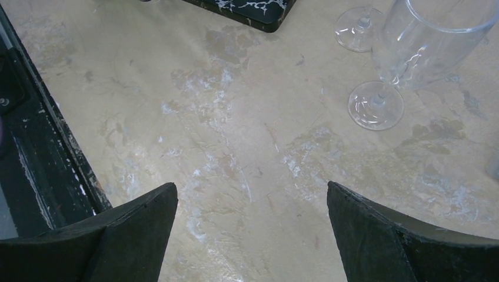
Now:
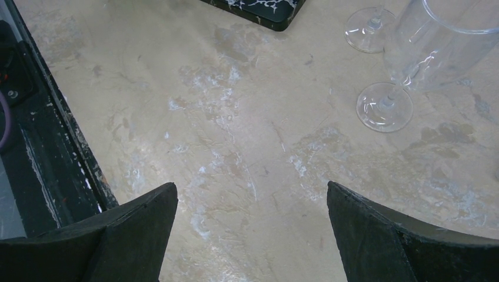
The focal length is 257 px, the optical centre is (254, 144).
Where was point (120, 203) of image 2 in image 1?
[117, 205]
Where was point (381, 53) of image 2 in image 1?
[369, 52]
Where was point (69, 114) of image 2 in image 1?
[62, 120]
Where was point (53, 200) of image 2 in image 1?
[47, 207]
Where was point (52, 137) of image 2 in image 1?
[45, 144]
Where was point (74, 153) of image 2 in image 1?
[68, 159]
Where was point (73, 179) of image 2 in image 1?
[68, 186]
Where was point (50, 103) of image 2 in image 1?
[43, 110]
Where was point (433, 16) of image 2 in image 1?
[416, 16]
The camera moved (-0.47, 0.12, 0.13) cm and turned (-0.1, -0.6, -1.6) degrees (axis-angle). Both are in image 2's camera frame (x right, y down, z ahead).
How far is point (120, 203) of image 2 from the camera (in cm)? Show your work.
In image 1: (117, 205)
Lens distortion: small
Without the rotation = (117, 205) rotated by (0.1, 0.6, 1.6) degrees = (119, 200)
Shift in y = 200 - 203 = -3 px, too small to triangulate
Estimated depth ~ 35.2 cm
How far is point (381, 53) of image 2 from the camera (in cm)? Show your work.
In image 1: (369, 52)
Lens distortion: small
Without the rotation = (369, 52) rotated by (0.1, 0.6, 1.6) degrees = (375, 54)
Shift in x = 375 - 381 = -6 px, too small to triangulate
Estimated depth ~ 34.5 cm
